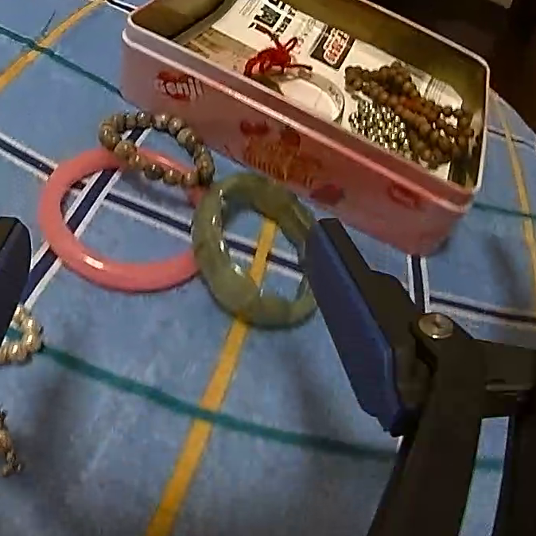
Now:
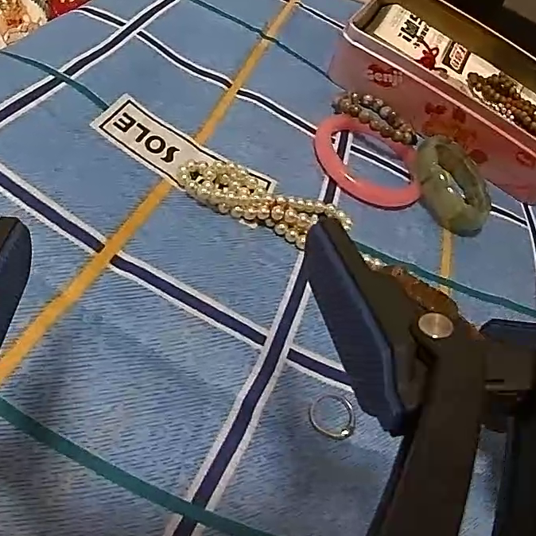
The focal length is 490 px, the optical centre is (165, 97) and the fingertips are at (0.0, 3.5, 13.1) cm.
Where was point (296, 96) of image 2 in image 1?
[47, 125]
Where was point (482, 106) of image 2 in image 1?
[331, 119]
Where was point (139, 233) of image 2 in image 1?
out of view
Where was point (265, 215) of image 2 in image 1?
out of view
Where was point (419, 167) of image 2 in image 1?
[197, 225]
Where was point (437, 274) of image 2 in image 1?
[193, 401]
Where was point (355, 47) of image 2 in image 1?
[138, 51]
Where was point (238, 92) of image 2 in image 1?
out of view
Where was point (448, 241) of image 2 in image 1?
[236, 341]
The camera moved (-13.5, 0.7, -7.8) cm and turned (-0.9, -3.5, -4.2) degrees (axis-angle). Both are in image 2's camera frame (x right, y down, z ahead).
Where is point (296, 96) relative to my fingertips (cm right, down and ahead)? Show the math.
Match in image 1: (47, 125)
Lens distortion: small
Without the rotation = (47, 125) rotated by (0.9, 3.5, 4.2) degrees = (77, 109)
Parallax in x = 77 - 296 = -219 px
Pixels from centre = 77 - 165 = -88 px
Depth = (focal length * move right - pixels from centre * move ahead) / parallax = (490 * (-13.5) - (-88) * (-7.8)) / (-219) = (-6615 - 686.4) / (-219) = -7301.4 / (-219) = 33.3 cm
Right of the camera: about 9.1 cm
Down from the camera: about -0.1 cm
From the fingertips = (right, down, depth) - fingertips = (9.1, -0.1, 33.3) - (0.0, 3.5, 13.1) = (9.1, -3.6, 20.2) cm
Between the fingers? no
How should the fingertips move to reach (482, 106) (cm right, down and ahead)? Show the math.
Match in image 1: (331, 119)
Lens distortion: too large to triangulate
Estimated depth: about 28.5 cm
Right of the camera: about 21.7 cm
Down from the camera: about 0.6 cm
From the fingertips = (right, down, depth) - fingertips = (21.7, 0.6, 28.5) - (0.0, 3.5, 13.1) = (21.7, -2.9, 15.4) cm
Between the fingers? no
